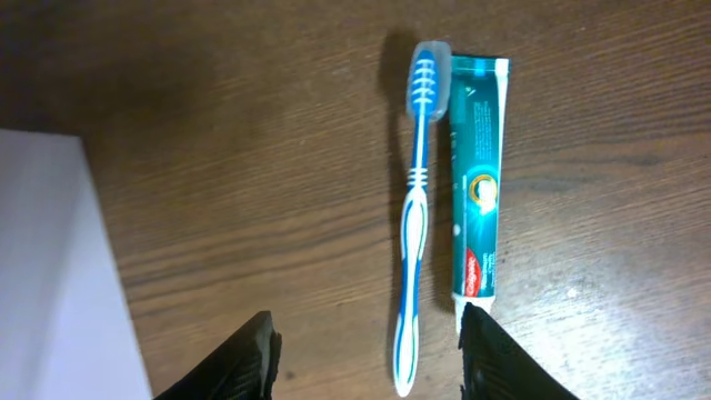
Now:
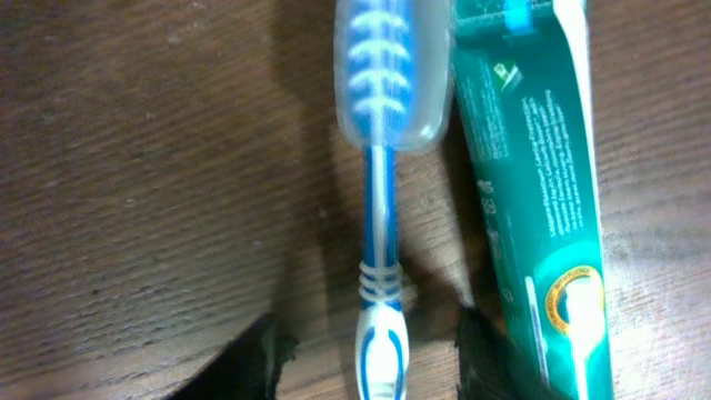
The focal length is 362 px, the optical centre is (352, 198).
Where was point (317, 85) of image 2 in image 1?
[393, 96]
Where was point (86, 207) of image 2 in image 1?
[283, 142]
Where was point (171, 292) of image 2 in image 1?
[314, 187]
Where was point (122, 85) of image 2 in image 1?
[309, 90]
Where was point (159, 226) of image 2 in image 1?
[314, 154]
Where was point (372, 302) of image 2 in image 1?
[413, 185]
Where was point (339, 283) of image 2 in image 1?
[395, 188]
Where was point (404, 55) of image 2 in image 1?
[432, 83]
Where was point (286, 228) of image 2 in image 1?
[372, 159]
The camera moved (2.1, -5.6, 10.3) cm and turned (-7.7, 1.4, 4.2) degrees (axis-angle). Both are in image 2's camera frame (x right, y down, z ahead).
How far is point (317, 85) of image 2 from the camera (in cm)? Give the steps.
In image 1: (393, 96)
Lens distortion: small
With the camera's turn undone = (393, 96) rotated by (7.7, -1.4, -4.2) degrees = (376, 39)
Disparity in x = 376 - 317 = 59 px
Pixels from centre = 376 - 352 = 24 px
Depth = (focal length * move right - pixels from centre * move ahead) / disparity = (362 * 2.1 - 24 * 10.3) / 59 = (760.2 - 247.2) / 59 = 513 / 59 = 8.7 cm
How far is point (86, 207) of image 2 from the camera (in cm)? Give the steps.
In image 1: (283, 142)
Lens distortion: small
With the camera's turn undone = (283, 142) rotated by (7.7, -1.4, -4.2) degrees = (266, 96)
Disparity in x = 266 - 86 = 180 px
Pixels from centre = 266 - 352 = -86 px
Depth = (focal length * move right - pixels from centre * move ahead) / disparity = (362 * 2.1 - (-86) * 10.3) / 180 = (760.2 - (-885.8)) / 180 = 1646 / 180 = 9.1 cm
